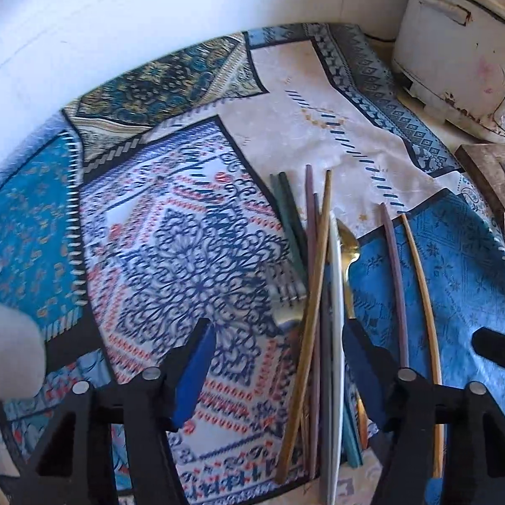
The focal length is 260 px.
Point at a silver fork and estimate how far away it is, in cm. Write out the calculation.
Location: (288, 292)
Endpoints: (269, 298), (306, 291)
Size in pixels = sqrt((306 - 269)**2 + (298 - 291)**2) = 38 px
Actual size ~ 2.5 cm
Distance from the camera = focal length * actual size / size in pixels = 260 * 2.5 / 38 = 17.1 cm
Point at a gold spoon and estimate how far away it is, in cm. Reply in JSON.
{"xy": [351, 251], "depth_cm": 18.3}
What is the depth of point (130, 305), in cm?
16.8
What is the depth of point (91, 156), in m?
0.23
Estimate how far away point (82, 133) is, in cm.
22.4
